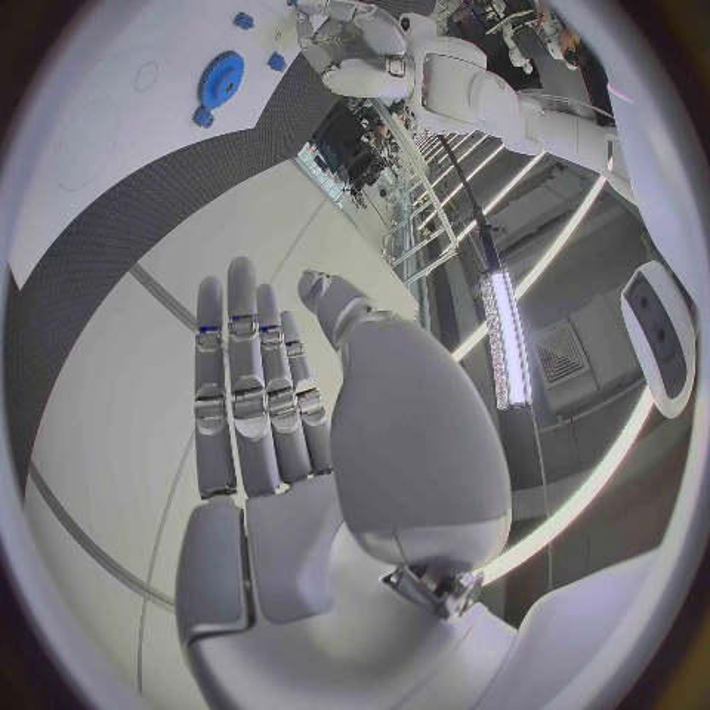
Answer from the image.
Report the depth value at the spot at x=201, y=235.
It's about 847 millimeters away.
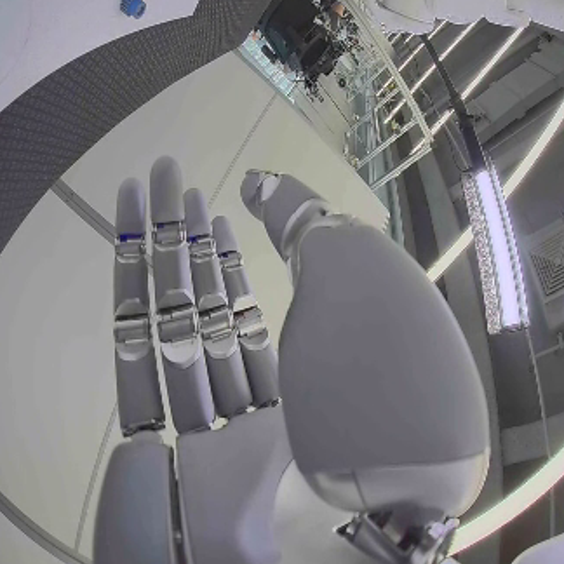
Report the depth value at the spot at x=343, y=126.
It's about 3153 millimeters away.
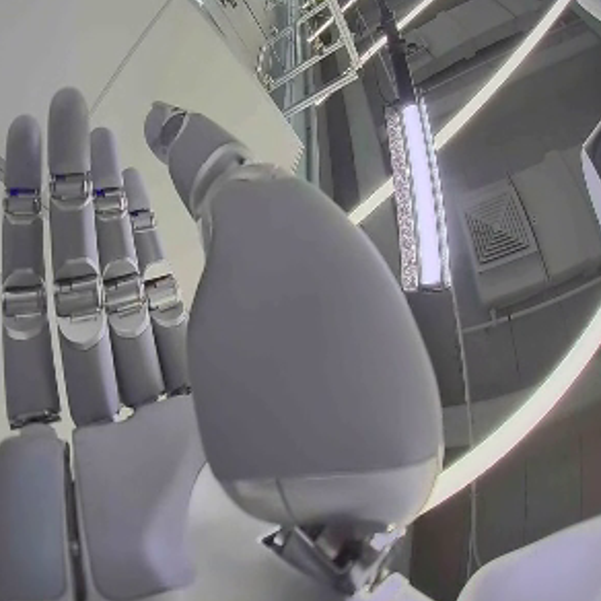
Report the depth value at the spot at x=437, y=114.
It's about 2656 millimeters away.
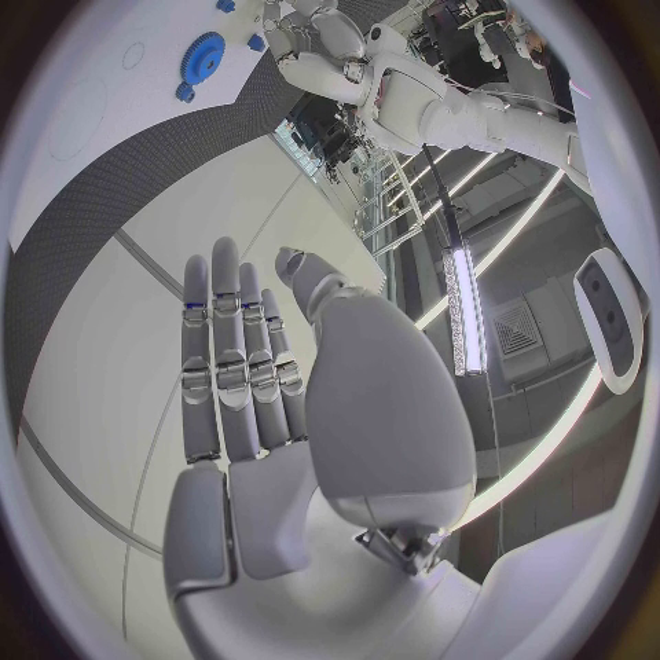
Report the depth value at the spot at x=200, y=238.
It's about 906 millimeters away.
